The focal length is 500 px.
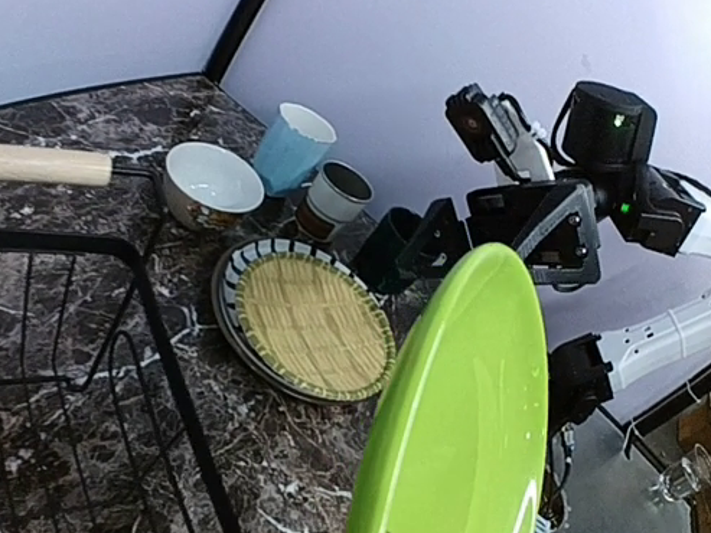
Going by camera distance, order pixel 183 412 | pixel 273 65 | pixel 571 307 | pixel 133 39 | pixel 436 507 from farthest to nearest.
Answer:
1. pixel 273 65
2. pixel 571 307
3. pixel 133 39
4. pixel 183 412
5. pixel 436 507

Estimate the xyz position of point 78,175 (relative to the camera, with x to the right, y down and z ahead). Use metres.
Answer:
(-0.137, -0.047, 0.217)

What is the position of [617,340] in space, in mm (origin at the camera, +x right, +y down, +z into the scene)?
(316, 86, 533)

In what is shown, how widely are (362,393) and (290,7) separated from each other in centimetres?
66.2

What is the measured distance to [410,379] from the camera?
0.271 ft

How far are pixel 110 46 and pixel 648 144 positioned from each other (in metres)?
0.672

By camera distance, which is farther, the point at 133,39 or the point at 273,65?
the point at 273,65

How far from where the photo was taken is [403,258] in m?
0.360

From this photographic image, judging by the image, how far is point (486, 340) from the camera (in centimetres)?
14.0

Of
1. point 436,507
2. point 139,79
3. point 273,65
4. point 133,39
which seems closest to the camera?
point 436,507

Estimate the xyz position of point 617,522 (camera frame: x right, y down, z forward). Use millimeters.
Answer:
(396, 376, 598)

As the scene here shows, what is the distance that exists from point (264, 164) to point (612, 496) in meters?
0.700

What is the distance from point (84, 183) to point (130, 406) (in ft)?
0.663

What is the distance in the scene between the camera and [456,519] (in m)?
0.136

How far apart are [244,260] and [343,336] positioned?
0.428ft

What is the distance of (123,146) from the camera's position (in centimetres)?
55.3

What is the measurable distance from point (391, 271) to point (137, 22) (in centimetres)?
51.0

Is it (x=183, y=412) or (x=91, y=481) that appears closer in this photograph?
(x=183, y=412)

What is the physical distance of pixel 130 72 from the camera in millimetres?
678

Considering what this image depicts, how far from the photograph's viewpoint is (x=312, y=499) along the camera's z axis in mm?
386

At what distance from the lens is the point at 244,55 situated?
2.755ft

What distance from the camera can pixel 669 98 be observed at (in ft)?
1.913

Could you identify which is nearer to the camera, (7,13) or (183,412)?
(183,412)
